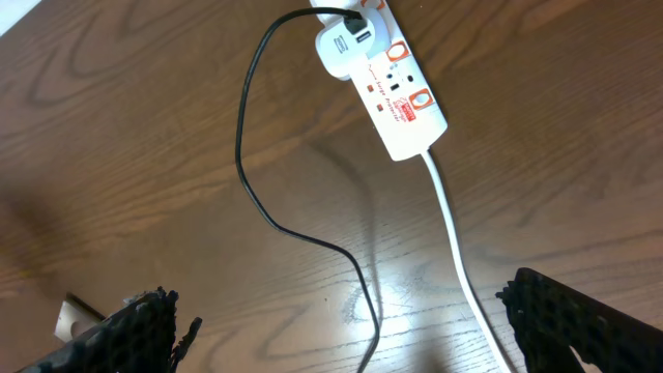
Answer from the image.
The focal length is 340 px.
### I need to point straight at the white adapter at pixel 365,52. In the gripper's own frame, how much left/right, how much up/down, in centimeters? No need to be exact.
right: 3 cm; up: 5 cm

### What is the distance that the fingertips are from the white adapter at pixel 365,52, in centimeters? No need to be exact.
approx. 28 cm

